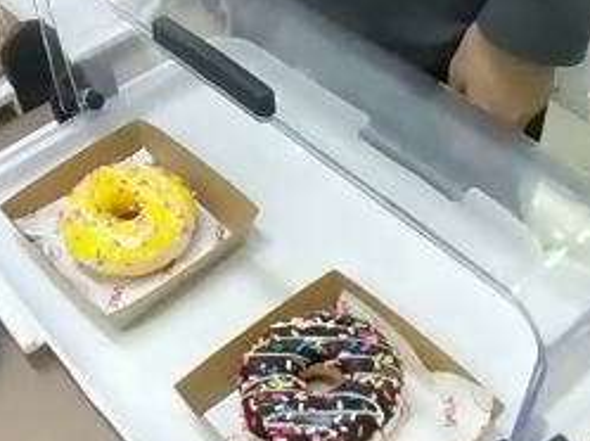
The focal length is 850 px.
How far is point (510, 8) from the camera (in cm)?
60.5
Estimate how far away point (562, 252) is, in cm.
35.2
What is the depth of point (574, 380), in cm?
36.7
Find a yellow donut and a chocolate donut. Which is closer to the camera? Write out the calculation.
Yellow donut: at (129, 219), depth ≈ 60.0 cm
Chocolate donut: at (323, 380), depth ≈ 49.2 cm
Depths: 49.2 < 60.0
Closer to the camera: chocolate donut
